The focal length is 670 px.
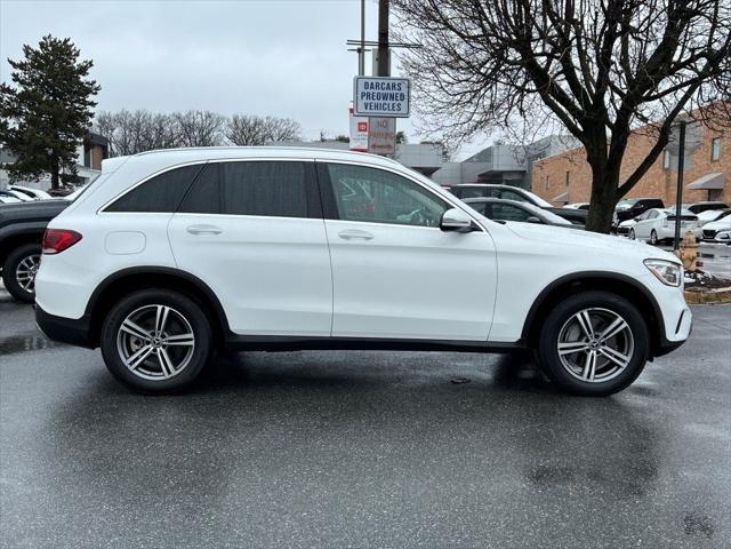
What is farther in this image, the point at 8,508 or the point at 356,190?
the point at 356,190

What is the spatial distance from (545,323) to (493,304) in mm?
423

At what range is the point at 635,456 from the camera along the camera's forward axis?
13.1 ft

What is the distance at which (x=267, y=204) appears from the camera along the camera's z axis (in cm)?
493

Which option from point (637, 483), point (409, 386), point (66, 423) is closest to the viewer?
point (637, 483)

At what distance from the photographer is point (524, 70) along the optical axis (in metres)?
10.9

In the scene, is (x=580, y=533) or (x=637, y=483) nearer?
(x=580, y=533)

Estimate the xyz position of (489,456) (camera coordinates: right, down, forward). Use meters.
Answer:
(0.73, 1.08, 3.94)

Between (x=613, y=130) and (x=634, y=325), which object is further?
(x=613, y=130)

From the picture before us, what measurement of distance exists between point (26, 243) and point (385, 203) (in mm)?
6220

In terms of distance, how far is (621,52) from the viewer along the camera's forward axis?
1006cm

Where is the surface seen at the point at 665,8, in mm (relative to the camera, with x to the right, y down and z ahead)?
(4245, -3760, 9438)

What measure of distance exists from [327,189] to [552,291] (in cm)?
182

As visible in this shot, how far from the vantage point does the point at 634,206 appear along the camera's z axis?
31.6m

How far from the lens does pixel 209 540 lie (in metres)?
2.97

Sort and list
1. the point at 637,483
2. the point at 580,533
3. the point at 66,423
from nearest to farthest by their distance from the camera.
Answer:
1. the point at 580,533
2. the point at 637,483
3. the point at 66,423

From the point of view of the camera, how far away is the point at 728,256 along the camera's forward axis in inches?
774

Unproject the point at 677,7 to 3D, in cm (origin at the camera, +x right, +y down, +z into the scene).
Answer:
(446, -380, 951)

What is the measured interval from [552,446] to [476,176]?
241ft

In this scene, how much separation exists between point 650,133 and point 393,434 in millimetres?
10997

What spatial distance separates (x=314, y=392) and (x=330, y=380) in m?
0.37

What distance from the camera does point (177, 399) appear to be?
16.1 feet

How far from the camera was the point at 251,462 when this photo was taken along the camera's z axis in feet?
12.6
